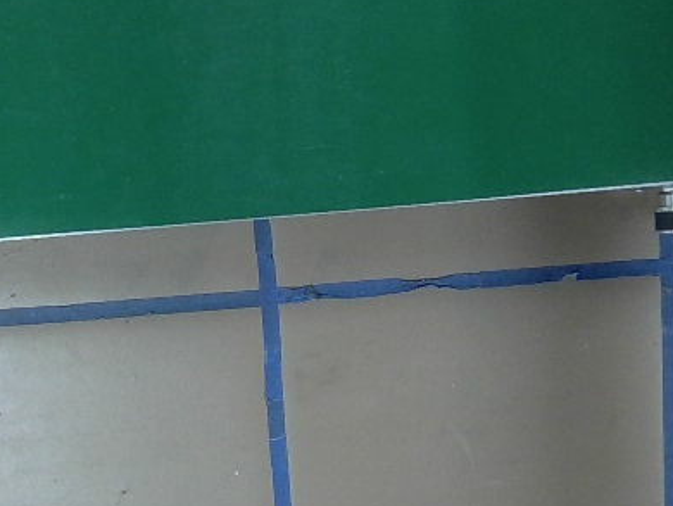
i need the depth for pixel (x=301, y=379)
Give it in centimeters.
Around 47 centimeters.
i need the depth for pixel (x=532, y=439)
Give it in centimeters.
Around 49 centimeters.
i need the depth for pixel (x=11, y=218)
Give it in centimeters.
Around 38 centimeters.
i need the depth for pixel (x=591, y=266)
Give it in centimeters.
Around 49 centimeters.
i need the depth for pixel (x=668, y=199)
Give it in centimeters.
Around 46 centimeters.
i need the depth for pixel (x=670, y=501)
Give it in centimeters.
Around 51 centimeters.
